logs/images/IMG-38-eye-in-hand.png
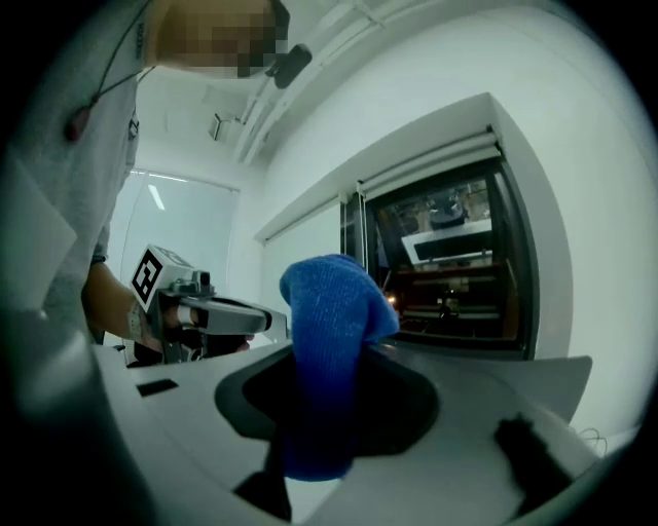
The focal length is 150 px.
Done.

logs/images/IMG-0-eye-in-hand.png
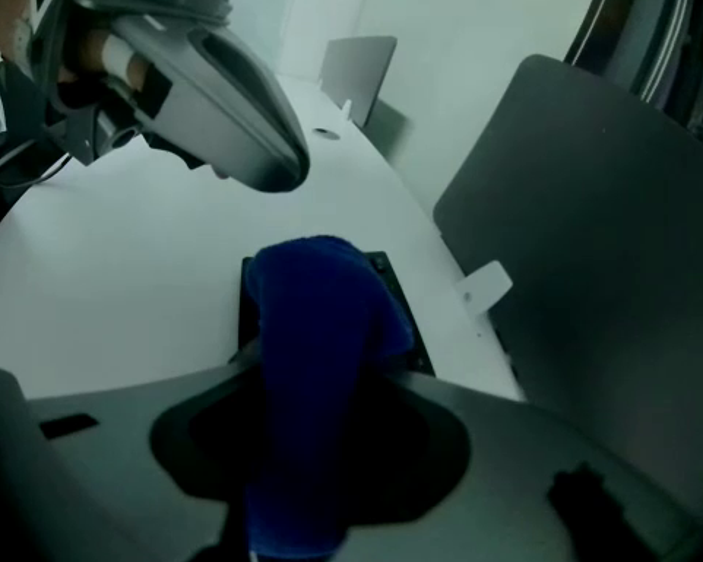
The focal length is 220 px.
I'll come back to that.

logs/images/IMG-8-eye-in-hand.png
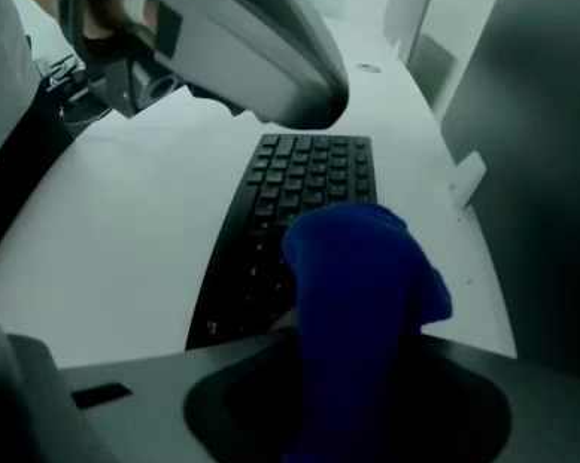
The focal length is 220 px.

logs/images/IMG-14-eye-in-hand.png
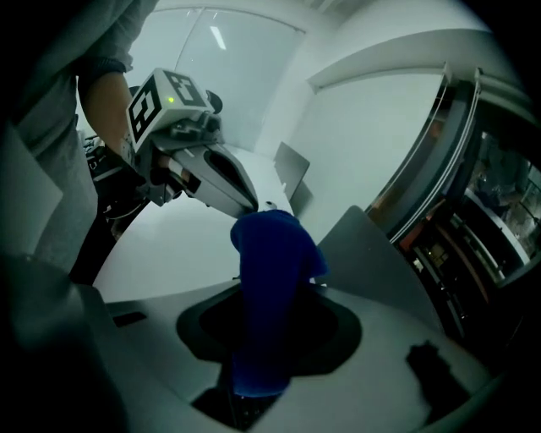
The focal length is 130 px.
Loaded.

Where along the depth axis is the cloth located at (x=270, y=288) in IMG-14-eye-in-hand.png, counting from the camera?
Approximately 7.5 cm

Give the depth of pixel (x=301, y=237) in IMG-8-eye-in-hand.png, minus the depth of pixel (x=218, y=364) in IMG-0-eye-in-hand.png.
-3.1 cm

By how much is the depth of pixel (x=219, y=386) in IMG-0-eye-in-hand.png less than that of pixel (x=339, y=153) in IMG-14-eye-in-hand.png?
55.1 cm

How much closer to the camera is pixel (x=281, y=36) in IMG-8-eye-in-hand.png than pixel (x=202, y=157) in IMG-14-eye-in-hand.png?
5.0 cm

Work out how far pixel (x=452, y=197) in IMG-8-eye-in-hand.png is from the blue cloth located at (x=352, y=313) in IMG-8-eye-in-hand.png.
Approximately 21.3 cm

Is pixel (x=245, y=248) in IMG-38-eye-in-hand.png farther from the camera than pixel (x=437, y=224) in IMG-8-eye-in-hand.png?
Yep

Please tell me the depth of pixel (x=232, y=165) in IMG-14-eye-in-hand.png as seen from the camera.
Approximately 15.1 cm

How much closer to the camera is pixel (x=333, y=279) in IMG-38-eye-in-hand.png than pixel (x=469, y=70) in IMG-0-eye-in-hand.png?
26.8 cm

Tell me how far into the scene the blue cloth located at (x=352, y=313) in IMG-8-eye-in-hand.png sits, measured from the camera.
Approximately 7.7 cm

